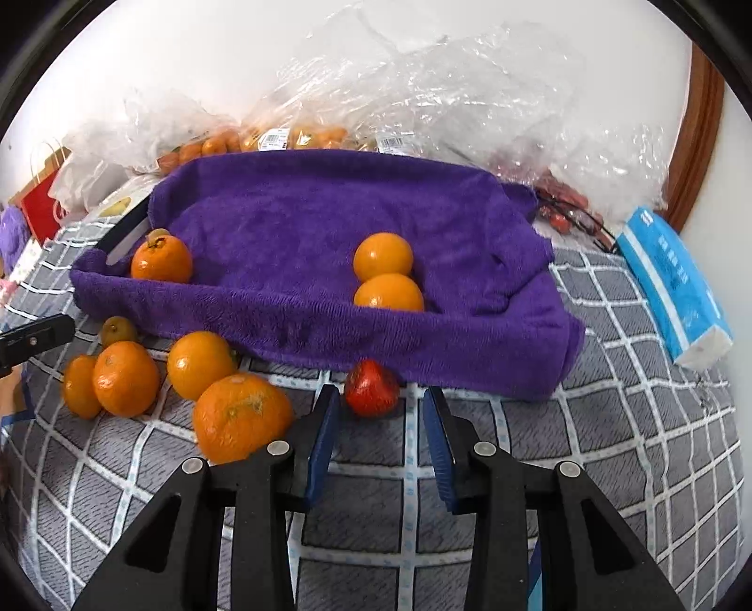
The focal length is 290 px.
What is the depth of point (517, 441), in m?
0.12
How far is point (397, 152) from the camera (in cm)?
27.8
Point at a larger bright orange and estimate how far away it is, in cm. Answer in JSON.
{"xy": [241, 412], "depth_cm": 9.0}
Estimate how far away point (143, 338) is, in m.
0.13
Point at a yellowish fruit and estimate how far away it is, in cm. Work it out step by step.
Location: (393, 291)
Edges: (358, 289), (421, 293)
Apparent span = √((421 - 358)² + (293 - 289)²) = 63 px
Physical span ≈ 2.9 cm
Distance = focal length · physical span / apparent span = 290 · 2.9 / 63 = 13.3 cm
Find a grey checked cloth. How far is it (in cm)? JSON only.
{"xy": [398, 537], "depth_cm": 8.6}
